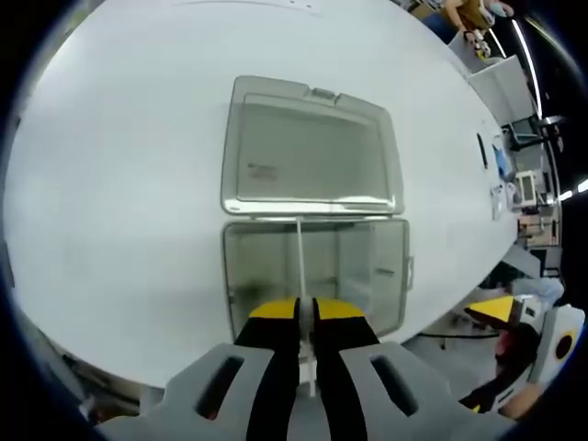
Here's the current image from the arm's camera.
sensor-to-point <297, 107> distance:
0.163 metres.
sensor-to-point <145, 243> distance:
0.130 metres.
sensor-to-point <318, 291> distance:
0.183 metres.
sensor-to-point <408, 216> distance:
0.233 metres.
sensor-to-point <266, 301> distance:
0.165 metres.
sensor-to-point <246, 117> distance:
0.139 metres.
